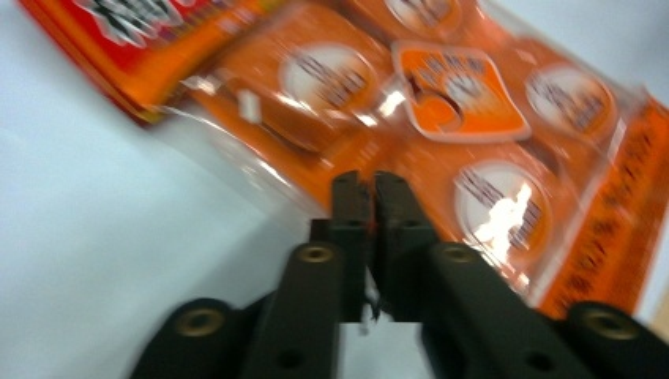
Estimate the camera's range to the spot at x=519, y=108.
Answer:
12.4 cm
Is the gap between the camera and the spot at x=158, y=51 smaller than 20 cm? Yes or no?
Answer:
yes
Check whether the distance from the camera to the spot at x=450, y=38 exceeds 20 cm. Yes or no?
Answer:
no
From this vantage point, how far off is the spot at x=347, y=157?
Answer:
11.1 cm
